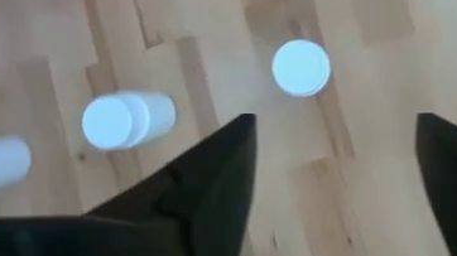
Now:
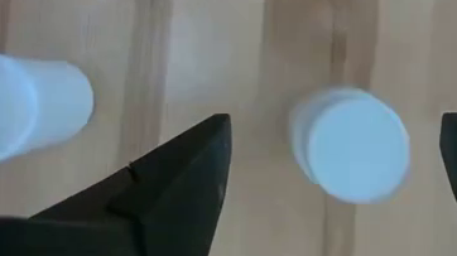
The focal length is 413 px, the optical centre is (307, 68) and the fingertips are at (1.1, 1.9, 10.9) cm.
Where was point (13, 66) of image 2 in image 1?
[133, 96]
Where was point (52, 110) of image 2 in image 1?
[156, 115]
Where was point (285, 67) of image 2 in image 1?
[270, 48]
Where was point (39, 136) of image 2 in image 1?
[152, 130]
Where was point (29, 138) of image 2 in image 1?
[148, 131]
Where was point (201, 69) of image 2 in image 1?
[225, 71]
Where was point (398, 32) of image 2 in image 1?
[330, 1]
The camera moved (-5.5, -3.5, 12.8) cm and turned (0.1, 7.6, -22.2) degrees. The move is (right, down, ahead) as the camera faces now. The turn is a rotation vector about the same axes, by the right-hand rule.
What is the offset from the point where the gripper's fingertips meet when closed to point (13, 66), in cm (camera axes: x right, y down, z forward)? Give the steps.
In image 1: (133, 96)
Lens distortion: small
With the camera's turn undone = (133, 96) rotated by (-0.1, -7.6, 22.2) degrees = (68, 15)
Disparity in x = 68 - 13 = 55 px
Pixels from centre = 68 - 307 = -239 px
Depth = (focal length · move right - pixels from centre · move ahead) / disparity = (413 · (-5.5) - (-239) · 12.8) / 55 = (-2271.5 - (-3059.2)) / 55 = 787.7 / 55 = 14.3 cm
Right of the camera ≈ -10.3 cm
Down from the camera ≈ -0.1 cm
Offset = (right, down, depth) - fingertips = (-10.3, -0.1, 14.3) - (1.1, 1.9, 10.9) = (-11.4, -2.0, 3.4) cm
Would closing now pinch that exact spot? no
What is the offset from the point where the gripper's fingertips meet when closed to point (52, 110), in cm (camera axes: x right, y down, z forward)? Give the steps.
In image 1: (156, 115)
Lens distortion: small
With the camera's turn undone = (156, 115) rotated by (-0.1, -7.6, 22.2) degrees = (84, 43)
Disparity in y = 43 - 110 = -67 px
Pixels from centre = 43 - 68 = -25 px
Depth = (focal length · move down - pixels from centre · move ahead) / disparity = (413 · (-3.5) - (-25) · 12.8) / (-67) = (-1445.5 - (-320)) / (-67) = -1125.5 / (-67) = 16.8 cm
Right of the camera ≈ -10.5 cm
Down from the camera ≈ 1.7 cm
Offset = (right, down, depth) - fingertips = (-10.5, 1.7, 16.8) - (1.1, 1.9, 10.9) = (-11.6, -0.2, 5.9) cm
Would closing now pinch that exact spot? no
